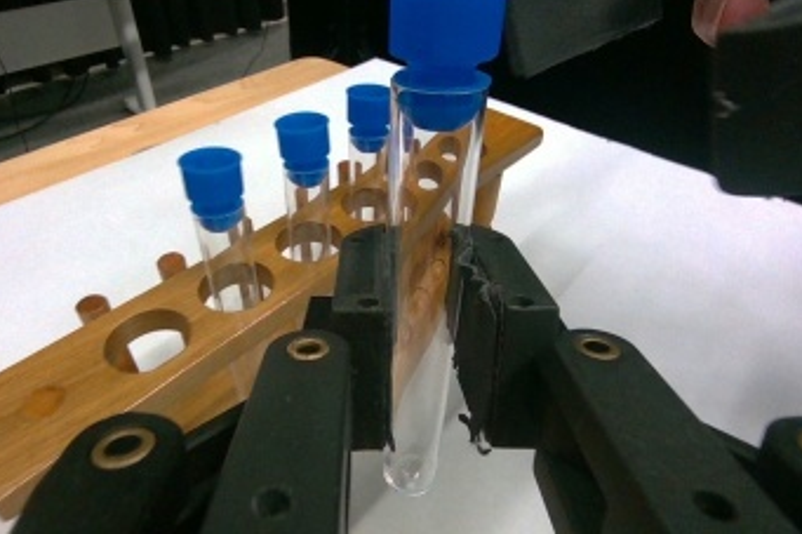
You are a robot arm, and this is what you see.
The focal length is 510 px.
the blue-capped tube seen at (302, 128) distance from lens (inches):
5.9
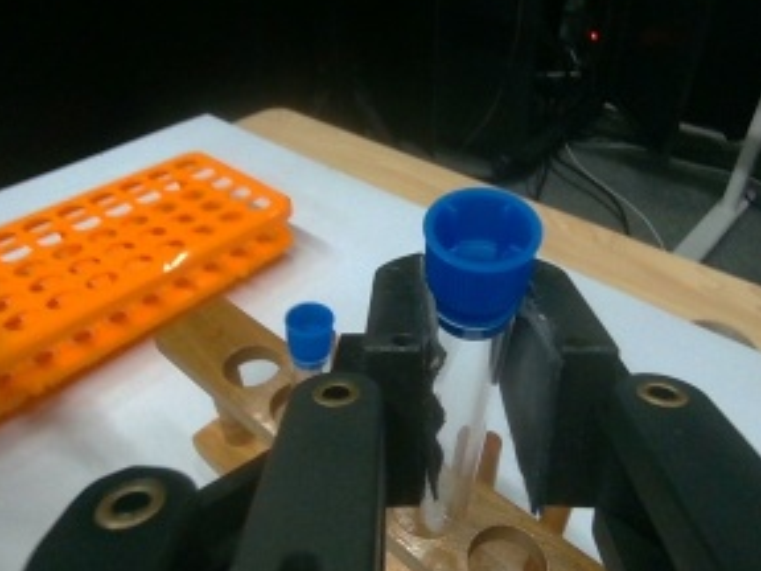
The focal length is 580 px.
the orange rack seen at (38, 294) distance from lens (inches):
12.6
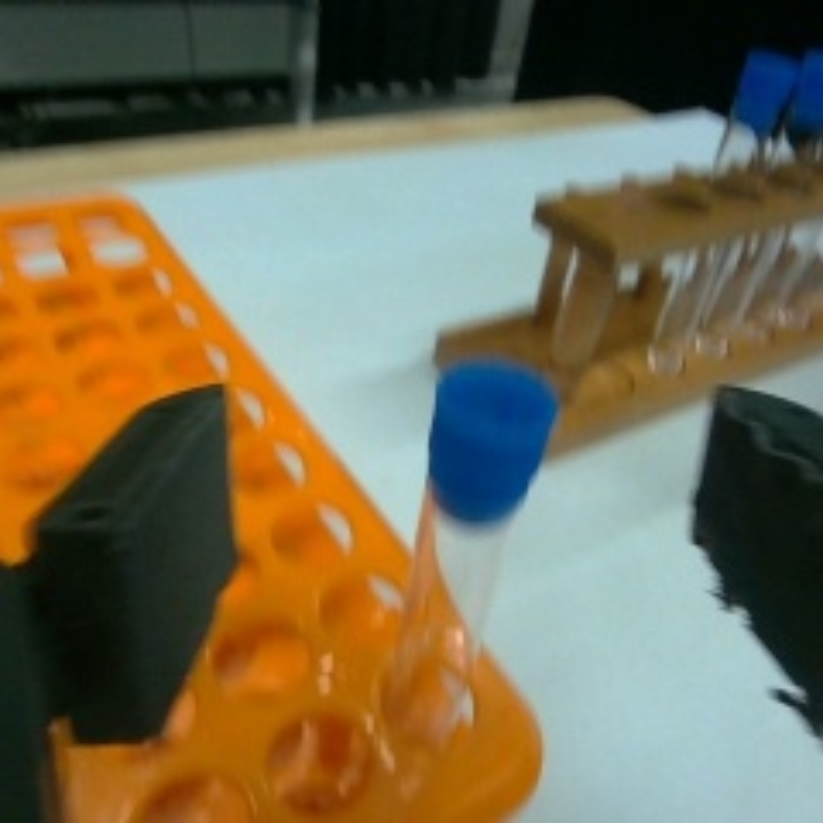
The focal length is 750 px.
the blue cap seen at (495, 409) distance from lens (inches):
3.8
